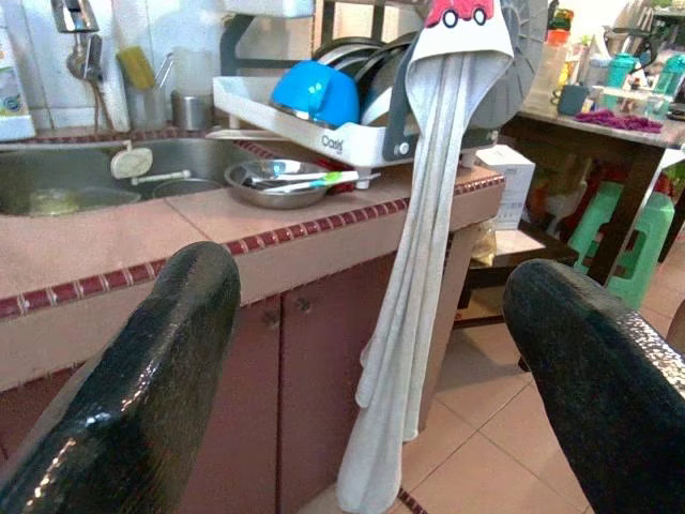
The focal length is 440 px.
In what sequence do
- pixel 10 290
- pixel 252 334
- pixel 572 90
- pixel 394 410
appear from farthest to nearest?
pixel 572 90 → pixel 394 410 → pixel 252 334 → pixel 10 290

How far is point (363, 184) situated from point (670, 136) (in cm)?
109.5

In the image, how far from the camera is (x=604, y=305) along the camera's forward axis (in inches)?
2.97

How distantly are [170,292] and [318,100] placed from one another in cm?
54.6

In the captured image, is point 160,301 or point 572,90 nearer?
point 160,301

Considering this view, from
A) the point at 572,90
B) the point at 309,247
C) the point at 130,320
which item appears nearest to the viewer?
the point at 130,320

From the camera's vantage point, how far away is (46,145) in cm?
65.1

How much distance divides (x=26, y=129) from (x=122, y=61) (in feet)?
0.60

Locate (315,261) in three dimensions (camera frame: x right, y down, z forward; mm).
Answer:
(-38, 4, 514)

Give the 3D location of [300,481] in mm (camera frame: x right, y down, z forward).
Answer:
(-91, 436, 842)

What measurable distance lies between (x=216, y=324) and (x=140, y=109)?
2.651ft

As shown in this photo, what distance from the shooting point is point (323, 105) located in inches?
22.94

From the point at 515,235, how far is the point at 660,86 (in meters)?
0.83

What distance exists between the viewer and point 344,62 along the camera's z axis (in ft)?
2.27

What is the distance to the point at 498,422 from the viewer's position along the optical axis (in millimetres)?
1089

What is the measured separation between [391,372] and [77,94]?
716 mm

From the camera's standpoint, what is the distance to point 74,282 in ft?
1.12

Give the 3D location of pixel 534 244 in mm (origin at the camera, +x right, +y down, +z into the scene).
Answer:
(494, -38, 1130)

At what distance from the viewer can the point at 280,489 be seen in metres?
0.81

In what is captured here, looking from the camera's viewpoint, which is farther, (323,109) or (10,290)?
(323,109)

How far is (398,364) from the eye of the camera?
0.67 metres

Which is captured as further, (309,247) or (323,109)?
(323,109)

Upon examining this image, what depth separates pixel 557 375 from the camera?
0.270ft
